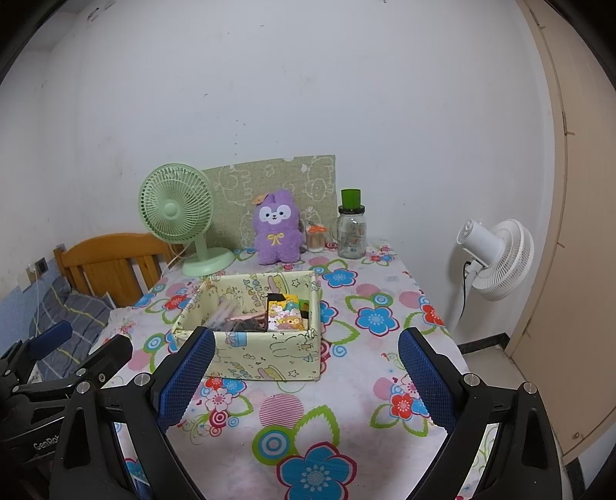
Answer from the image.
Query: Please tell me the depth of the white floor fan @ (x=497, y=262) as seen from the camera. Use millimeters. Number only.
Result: 570
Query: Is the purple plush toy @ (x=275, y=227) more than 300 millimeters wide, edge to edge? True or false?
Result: false
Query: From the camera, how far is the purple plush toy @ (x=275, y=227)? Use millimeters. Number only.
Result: 640
